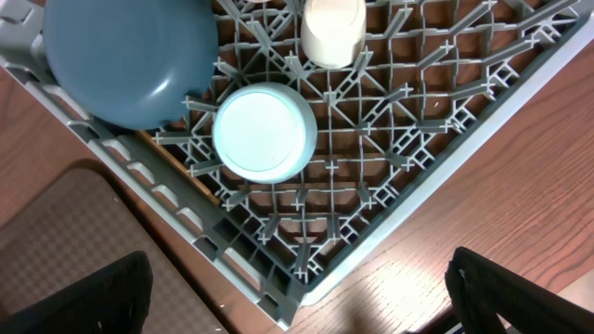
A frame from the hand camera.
1. How far does the camera sit from the spot at pixel [567, 219]?
14.9 in
2. How far back from the lens is the spot at pixel [592, 128]?
14.4 in
3. Which object, the spot at pixel [250, 175] or the spot at pixel [465, 189], has more distance to the camera?
the spot at pixel [465, 189]
4. In three-dimensional space, how far apart are the spot at pixel [250, 175] and the spot at pixel [592, 128]?
16.4 in
